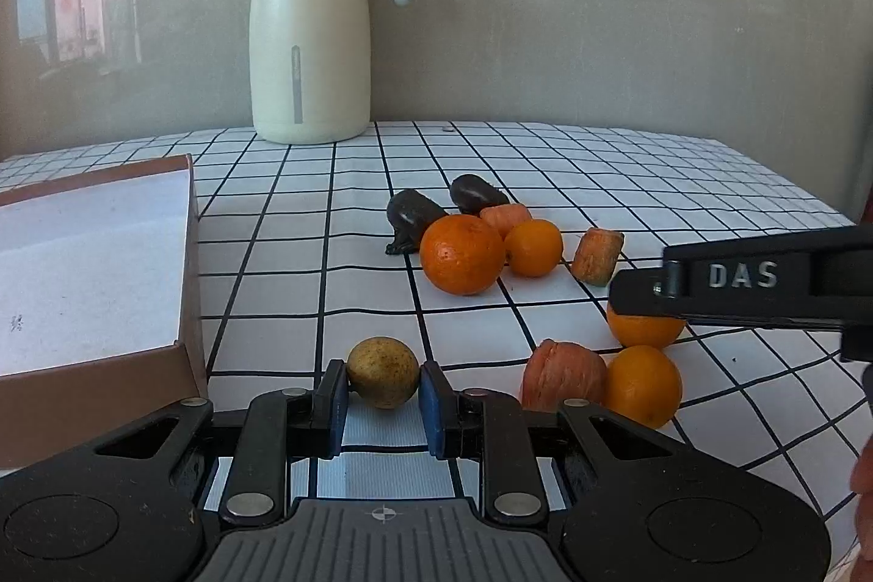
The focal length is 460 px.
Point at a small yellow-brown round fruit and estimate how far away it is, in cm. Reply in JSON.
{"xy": [383, 371], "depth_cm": 13.8}
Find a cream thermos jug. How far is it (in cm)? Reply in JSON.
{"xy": [312, 31], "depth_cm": 40.2}
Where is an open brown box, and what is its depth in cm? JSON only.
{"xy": [49, 269], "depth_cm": 23.7}
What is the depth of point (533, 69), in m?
0.549
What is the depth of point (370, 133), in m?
0.502
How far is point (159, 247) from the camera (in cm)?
26.5
